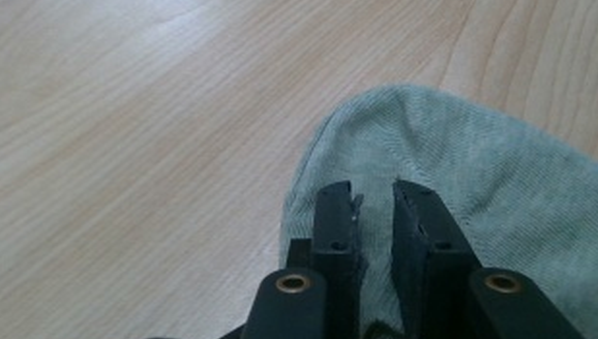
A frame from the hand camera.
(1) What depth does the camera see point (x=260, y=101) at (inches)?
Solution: 5.8 inches
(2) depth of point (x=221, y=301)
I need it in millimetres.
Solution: 111 millimetres
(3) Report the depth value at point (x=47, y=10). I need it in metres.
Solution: 0.173 metres
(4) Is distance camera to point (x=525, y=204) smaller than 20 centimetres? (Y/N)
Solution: Y
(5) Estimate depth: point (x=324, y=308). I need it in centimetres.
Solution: 6.1 centimetres
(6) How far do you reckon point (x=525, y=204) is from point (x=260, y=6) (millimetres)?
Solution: 124 millimetres
